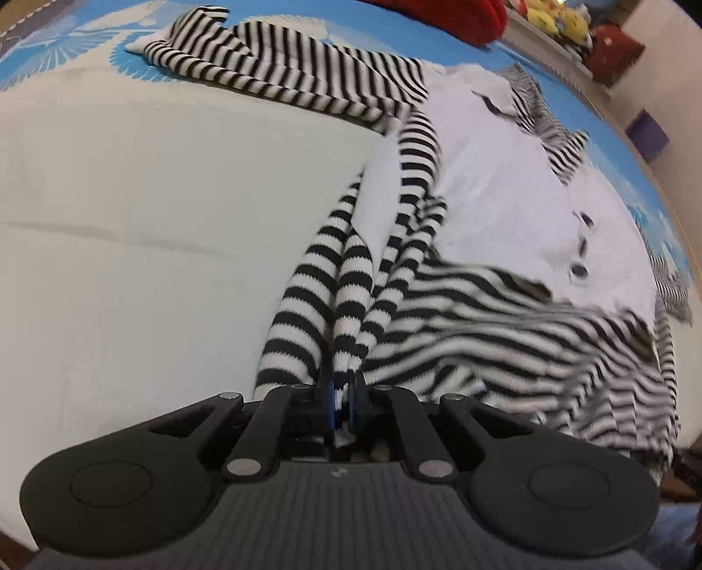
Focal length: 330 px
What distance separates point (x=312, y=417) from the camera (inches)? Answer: Approximately 3.8 in.
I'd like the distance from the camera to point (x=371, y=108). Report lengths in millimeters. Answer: 250 mm.
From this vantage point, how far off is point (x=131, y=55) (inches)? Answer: Close to 8.8 in.
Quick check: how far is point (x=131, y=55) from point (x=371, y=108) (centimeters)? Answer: It comes to 27.5 cm.
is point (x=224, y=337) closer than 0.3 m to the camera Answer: yes
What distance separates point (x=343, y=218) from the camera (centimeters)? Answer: Close to 19.3 cm.
